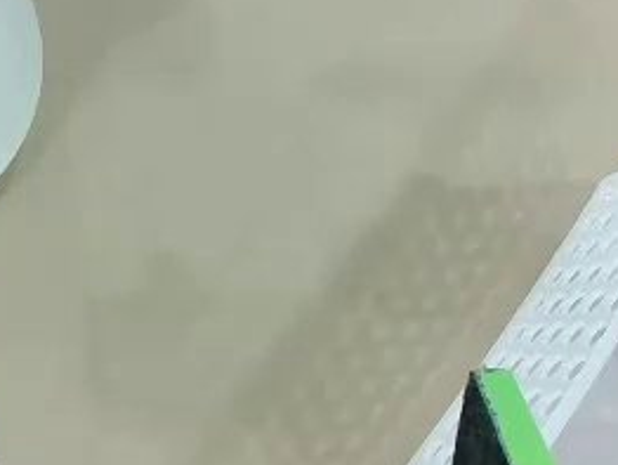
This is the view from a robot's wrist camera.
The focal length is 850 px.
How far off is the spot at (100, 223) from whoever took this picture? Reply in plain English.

The distance from the camera to the spot at (100, 223) comes out to 25.7cm.

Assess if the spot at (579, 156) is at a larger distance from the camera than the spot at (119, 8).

yes

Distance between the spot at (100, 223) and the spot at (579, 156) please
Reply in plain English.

The Euclidean distance from the spot at (100, 223) to the spot at (579, 156) measures 17.6cm.

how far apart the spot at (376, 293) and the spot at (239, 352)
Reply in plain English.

The 3D distance between the spot at (376, 293) and the spot at (239, 352) comes to 5.0cm.

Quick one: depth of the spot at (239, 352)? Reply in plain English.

The camera is separated from the spot at (239, 352) by 26.9cm.

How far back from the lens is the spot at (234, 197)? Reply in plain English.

Judging by eye, the spot at (234, 197) is 27.0cm from the camera.

